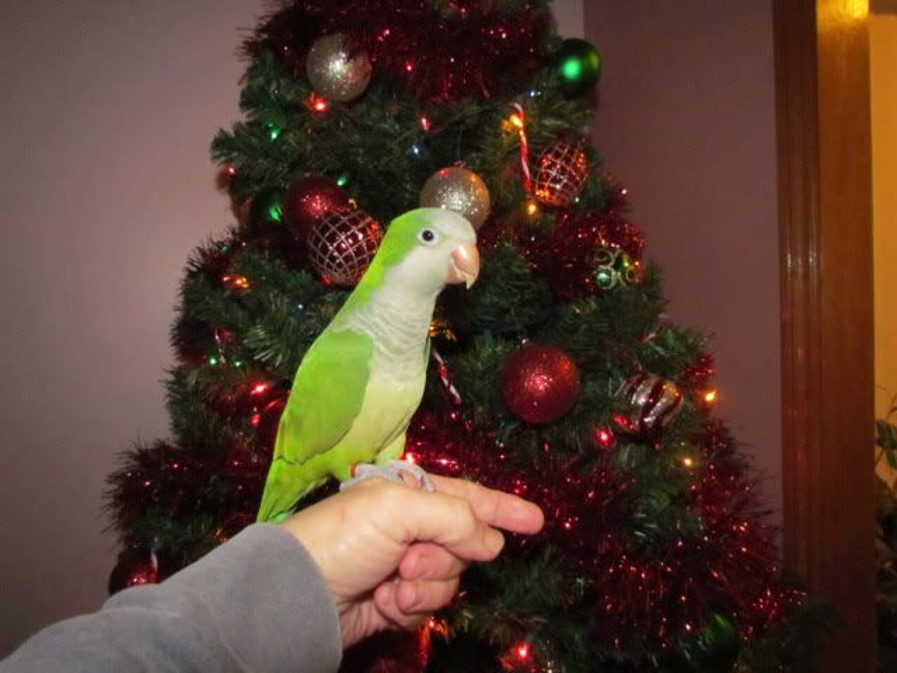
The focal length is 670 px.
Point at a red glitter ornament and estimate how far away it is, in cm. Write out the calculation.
Pixel: (540, 383)
Endpoints: (536, 344), (543, 424)
Apparent span = √((543 − 536)² + (424 − 344)²) = 80 px
Actual span ≈ 8.3 cm
Distance = focal length × actual span / apparent span = 670 × 8.3 / 80 = 69.5 cm
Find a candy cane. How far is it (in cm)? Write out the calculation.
Pixel: (523, 145)
Endpoints: (517, 103), (529, 194)
Apparent span = √((529 − 517)² + (194 − 103)²) = 92 px
Actual span ≈ 11.1 cm
Distance = focal length × actual span / apparent span = 670 × 11.1 / 92 = 80.8 cm
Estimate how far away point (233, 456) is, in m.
0.775
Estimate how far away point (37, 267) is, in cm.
115.2
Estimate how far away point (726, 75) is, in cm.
103.3
